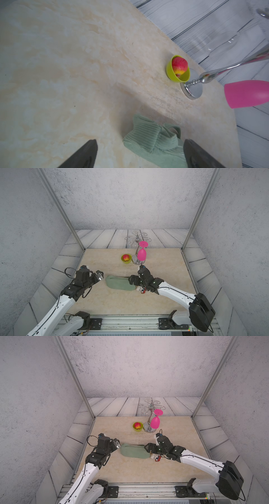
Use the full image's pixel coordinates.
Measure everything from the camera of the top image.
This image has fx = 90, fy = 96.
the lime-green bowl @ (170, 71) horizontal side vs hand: right
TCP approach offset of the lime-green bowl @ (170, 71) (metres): 0.299
